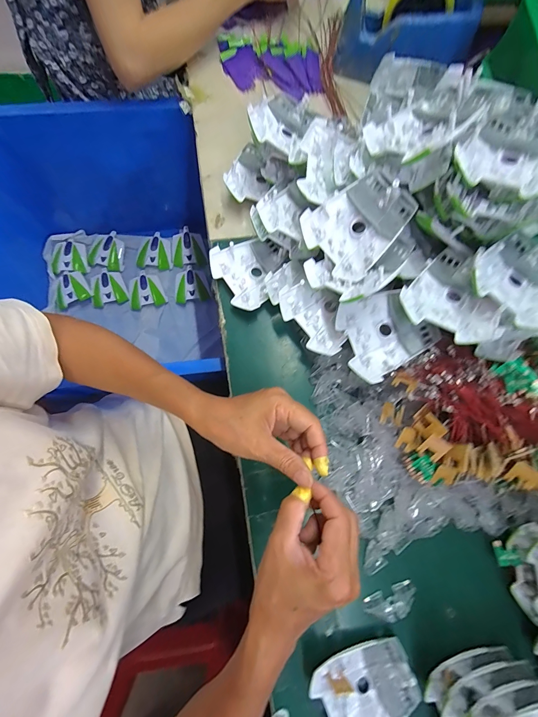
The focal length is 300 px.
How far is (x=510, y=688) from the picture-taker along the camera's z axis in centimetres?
29.3

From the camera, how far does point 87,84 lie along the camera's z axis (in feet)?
1.730

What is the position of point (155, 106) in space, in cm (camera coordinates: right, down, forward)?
(-19.9, -44.1, 51.6)

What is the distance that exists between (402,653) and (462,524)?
158 mm

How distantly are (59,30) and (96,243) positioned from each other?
0.411m

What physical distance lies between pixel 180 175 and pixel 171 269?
9.10 inches

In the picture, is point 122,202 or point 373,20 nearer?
point 373,20

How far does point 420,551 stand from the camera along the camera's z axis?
362 mm

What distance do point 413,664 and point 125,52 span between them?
88.0 cm

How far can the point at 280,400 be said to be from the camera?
26.8cm

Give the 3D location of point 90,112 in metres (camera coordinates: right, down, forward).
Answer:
(-0.313, -0.430, 0.516)

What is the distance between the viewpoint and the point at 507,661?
1.058 ft

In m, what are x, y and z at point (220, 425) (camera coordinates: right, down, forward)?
(-0.042, 0.059, 0.260)

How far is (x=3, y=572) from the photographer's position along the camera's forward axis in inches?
7.15

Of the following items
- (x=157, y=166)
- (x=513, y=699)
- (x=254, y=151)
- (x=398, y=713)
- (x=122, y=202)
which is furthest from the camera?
(x=122, y=202)

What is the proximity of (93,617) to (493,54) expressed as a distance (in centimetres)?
74.7

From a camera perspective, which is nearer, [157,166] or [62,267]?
[157,166]

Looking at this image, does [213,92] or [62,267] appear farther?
[62,267]

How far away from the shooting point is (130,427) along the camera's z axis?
41.6 centimetres

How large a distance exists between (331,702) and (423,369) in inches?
14.93

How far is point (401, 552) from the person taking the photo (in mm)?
357

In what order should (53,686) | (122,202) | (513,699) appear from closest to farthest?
(53,686) → (513,699) → (122,202)

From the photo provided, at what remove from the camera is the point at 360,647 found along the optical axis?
0.332 m
